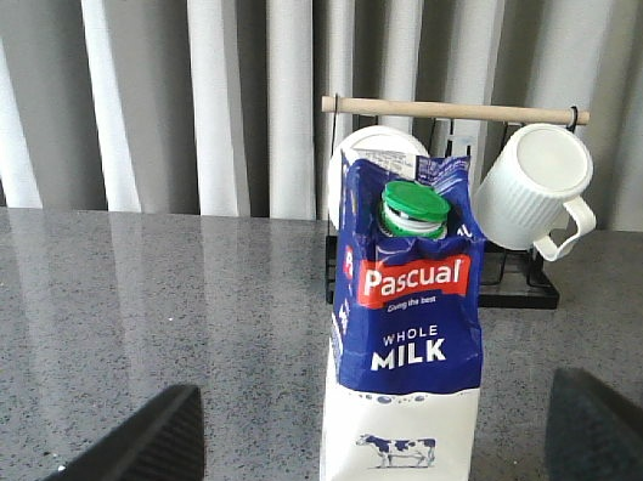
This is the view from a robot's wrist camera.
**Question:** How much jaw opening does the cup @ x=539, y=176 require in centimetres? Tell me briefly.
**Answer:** About 9.8 centimeters across.

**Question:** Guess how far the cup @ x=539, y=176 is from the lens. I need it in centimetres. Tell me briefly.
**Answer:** Around 49.3 centimeters.

